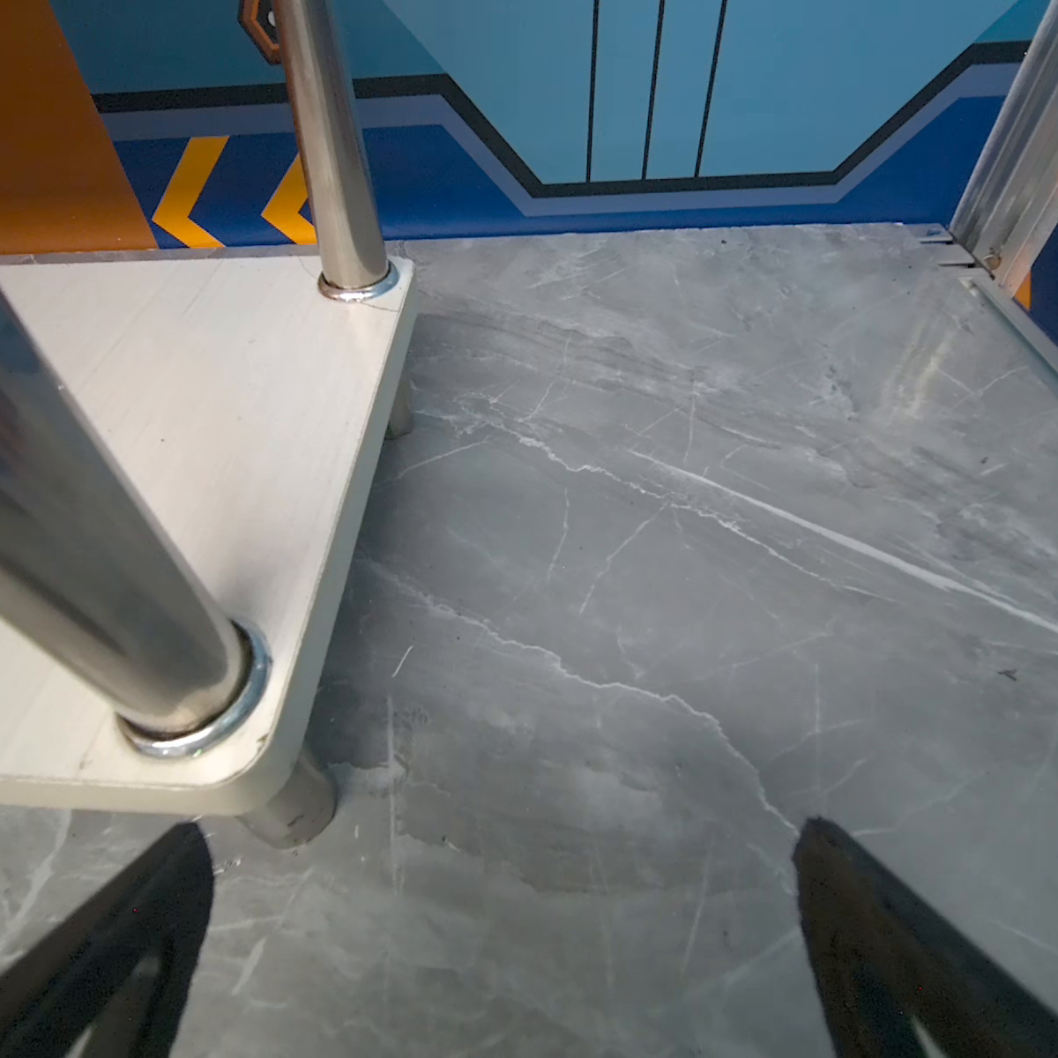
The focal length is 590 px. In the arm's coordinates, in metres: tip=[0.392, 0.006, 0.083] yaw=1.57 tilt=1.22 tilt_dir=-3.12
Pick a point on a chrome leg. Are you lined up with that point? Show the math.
Chrome leg: at (294, 817)
Spot straight below the gripper: (519, 949)
Offset right in the image: about -0.058 m
Offset up in the image: about 0.024 m
Image right, in the arm's axes = (cos(yaw), sin(yaw)) = (cos(1.57), sin(1.57)) = (0.001, 1.000)
Image up, in the arm's axes = (-sin(yaw), cos(yaw)) = (-1.000, 0.001)
Move = offset right * image right + offset up * image up = -0.058 * (0.001, 1.000) + 0.024 * (-1.000, 0.001) = (-0.024, -0.058) m
New position = tip + move = (0.392, 0.006) + (-0.024, -0.058) = (0.368, -0.052) m
Distance to move = sqrt((-0.024)^2 + (-0.058)^2) = 0.063 m
Lined up (within 0.02 m)? 0.063 >= 0.02, so no
